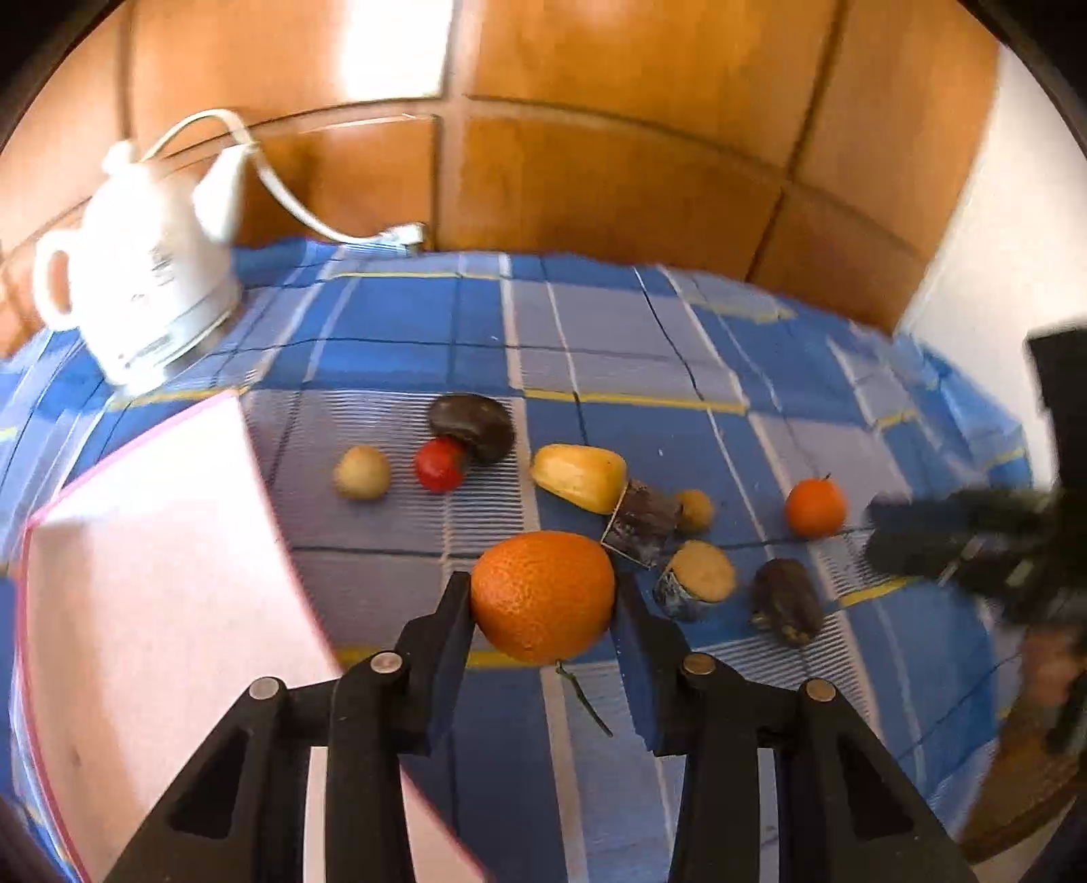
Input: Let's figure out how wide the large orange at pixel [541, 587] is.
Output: 1.5 in
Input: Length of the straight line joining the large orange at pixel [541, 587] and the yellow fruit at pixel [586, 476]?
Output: 3.9 in
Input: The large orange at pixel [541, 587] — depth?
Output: 3.9 in
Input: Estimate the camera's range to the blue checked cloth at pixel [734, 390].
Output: 11.7 in
